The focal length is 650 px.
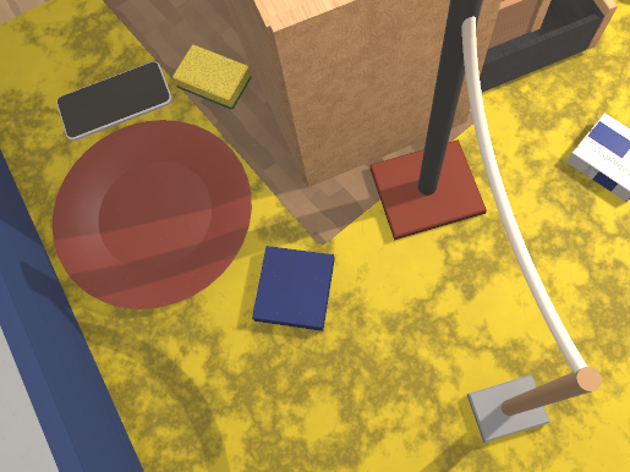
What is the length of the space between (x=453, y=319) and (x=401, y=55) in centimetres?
32.7

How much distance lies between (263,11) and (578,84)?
0.52 metres

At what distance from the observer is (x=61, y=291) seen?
0.84m

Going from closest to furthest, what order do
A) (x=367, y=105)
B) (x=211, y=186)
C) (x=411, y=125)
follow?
(x=367, y=105) → (x=411, y=125) → (x=211, y=186)

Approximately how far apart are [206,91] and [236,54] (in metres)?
0.09

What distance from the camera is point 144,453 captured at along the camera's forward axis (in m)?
0.77

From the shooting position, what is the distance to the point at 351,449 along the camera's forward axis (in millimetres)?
756

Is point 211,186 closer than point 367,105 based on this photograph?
No

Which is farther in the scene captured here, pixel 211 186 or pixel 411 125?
pixel 211 186

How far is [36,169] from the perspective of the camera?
90.9 centimetres

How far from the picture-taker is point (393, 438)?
756 millimetres

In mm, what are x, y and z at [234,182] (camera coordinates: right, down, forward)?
(-107, -71, 863)

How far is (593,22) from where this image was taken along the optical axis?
2.685ft

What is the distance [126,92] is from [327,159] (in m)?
0.32

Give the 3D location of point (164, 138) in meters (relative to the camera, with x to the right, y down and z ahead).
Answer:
(-0.206, -0.133, 0.894)

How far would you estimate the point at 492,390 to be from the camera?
748mm

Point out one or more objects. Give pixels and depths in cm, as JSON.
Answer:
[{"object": "box", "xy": [294, 287], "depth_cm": 80.2}]

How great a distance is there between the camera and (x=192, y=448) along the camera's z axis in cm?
77.1
